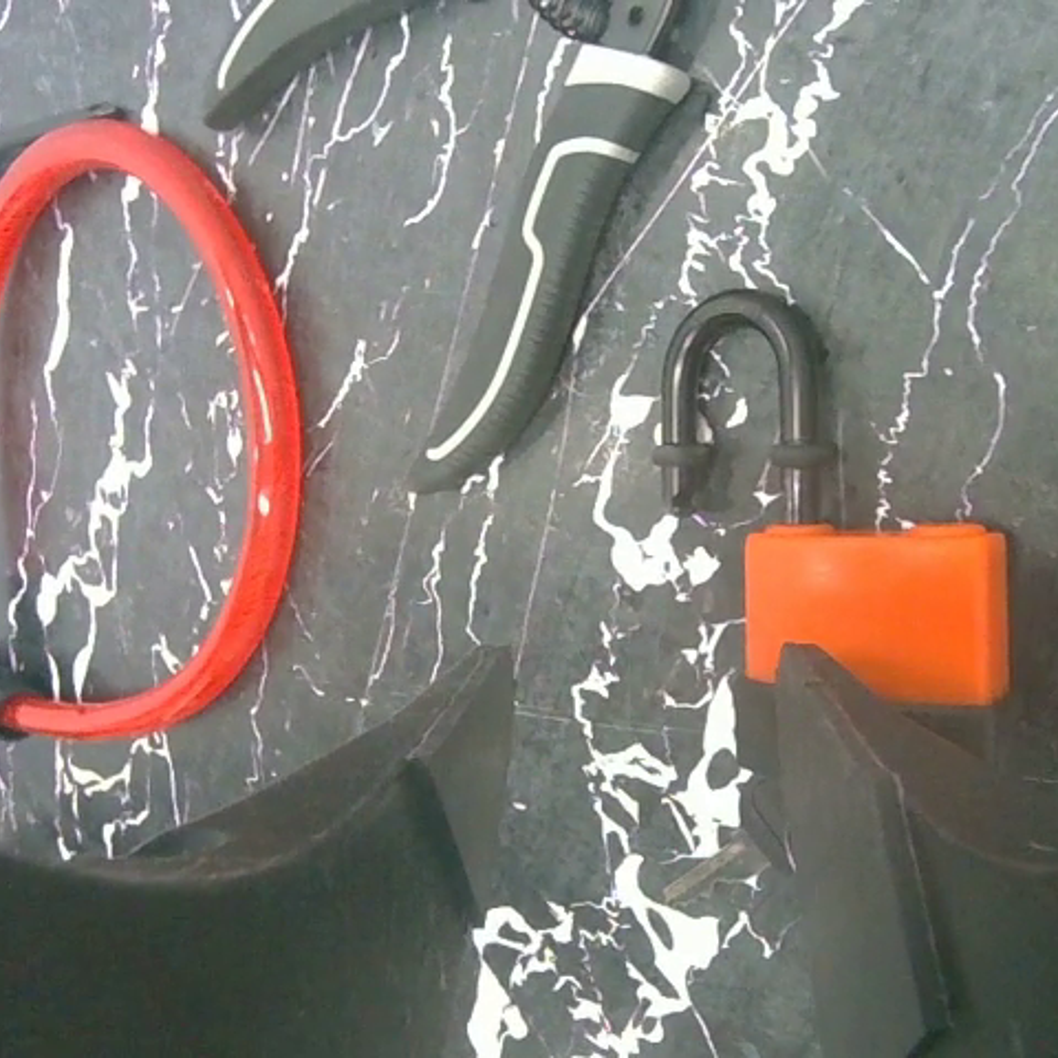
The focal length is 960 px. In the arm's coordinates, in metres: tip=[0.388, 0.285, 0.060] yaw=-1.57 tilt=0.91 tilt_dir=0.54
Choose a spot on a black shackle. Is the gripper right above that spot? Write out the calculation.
Black shackle: at (741, 375)
Going straight down, the gripper lands at: (734, 605)
Gap right in the picture ≈ 0.002 m
Gap up in the picture ≈ 0.044 m
Picture right, in the arm's axes = (cos(yaw), sin(yaw)) = (cos(-1.57), sin(-1.57)) = (0.001, -1.000)
Picture up, in the arm's axes = (-sin(yaw), cos(yaw)) = (1.000, 0.001)
Move = gap right × picture right + gap up × picture up = 0.002 × (0.001, -1.000) + 0.044 × (1.000, 0.001) = (0.044, -0.002) m
New position = tip + move = (0.388, 0.285) + (0.044, -0.002) = (0.432, 0.283) m
Distance to move = √(0.044² + (-0.002)²) = 0.044 m
Lined up (within 0.02 m)? 0.044 ≥ 0.02, so no
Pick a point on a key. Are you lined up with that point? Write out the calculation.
Key: at (715, 867)
Going straight down, the gripper lands at: (734, 605)
Gap right in the picture ≈ -0.004 m
Gap up in the picture ≈ -0.055 m
Picture right, in the arm's axes = (cos(yaw), sin(yaw)) = (cos(-1.57), sin(-1.57)) = (0.001, -1.000)
Picture up, in the arm's axes = (-sin(yaw), cos(yaw)) = (1.000, 0.001)
Move = gap right × picture right + gap up × picture up = -0.004 × (0.001, -1.000) + (-0.055) × (1.000, 0.001) = (-0.055, 0.004) m
New position = tip + move = (0.388, 0.285) + (-0.055, 0.004) = (0.333, 0.289) m
Distance to move = √((-0.055)² + 0.004²) = 0.055 m
Lined up (within 0.02 m)? 0.055 ≥ 0.02, so no
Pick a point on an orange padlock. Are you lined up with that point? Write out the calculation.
Orange padlock: at (876, 611)
Going straight down, the gripper lands at: (734, 605)
Gap right in the picture ≈ 0.036 m
Gap up in the picture ≈ 0.007 m
Picture right, in the arm's axes = (cos(yaw), sin(yaw)) = (cos(-1.57), sin(-1.57)) = (0.001, -1.000)
Picture up, in the arm's axes = (-sin(yaw), cos(yaw)) = (1.000, 0.001)
Move = gap right × picture right + gap up × picture up = 0.036 × (0.001, -1.000) + 0.007 × (1.000, 0.001) = (0.007, -0.036) m
New position = tip + move = (0.388, 0.285) + (0.007, -0.036) = (0.395, 0.249) m
Distance to move = √(0.007² + (-0.036)²) = 0.037 m
Lined up (within 0.02 m)? 0.037 ≥ 0.02, so no
